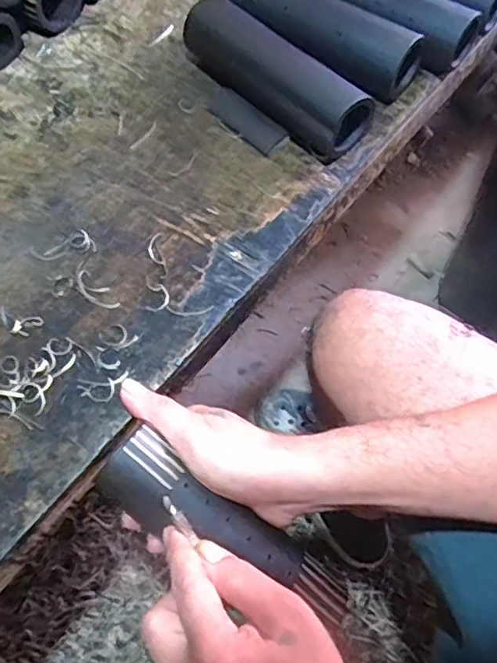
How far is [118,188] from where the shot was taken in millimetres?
471

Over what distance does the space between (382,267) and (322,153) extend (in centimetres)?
58.5

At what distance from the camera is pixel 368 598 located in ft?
2.628

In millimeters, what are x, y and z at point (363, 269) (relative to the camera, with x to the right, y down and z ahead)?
(204, -110, 1015)

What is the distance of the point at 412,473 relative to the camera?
354 mm

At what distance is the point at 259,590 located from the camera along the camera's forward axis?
318mm

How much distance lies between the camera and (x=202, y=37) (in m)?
0.489

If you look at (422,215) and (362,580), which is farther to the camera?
(422,215)

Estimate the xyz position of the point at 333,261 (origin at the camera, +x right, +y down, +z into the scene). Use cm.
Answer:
(15.0, -12.5, 101.1)

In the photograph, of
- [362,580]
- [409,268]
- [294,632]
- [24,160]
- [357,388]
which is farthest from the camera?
[409,268]

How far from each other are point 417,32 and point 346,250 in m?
0.575

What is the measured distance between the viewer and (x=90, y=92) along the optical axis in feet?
1.699

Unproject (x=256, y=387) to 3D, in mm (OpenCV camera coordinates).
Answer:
(14, 90, 946)

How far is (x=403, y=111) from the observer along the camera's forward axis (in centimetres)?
48.5

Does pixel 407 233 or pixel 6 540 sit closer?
pixel 6 540

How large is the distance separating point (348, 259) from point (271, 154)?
0.563m

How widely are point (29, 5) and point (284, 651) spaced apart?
1.791 feet

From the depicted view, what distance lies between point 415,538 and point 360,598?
42.4 centimetres

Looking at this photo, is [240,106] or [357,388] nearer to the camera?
[357,388]

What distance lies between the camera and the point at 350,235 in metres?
1.042

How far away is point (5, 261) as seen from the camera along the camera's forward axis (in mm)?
449

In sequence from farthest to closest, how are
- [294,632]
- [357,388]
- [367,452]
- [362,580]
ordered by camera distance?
[362,580] > [357,388] > [367,452] > [294,632]

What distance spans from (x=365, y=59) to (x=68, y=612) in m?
0.769
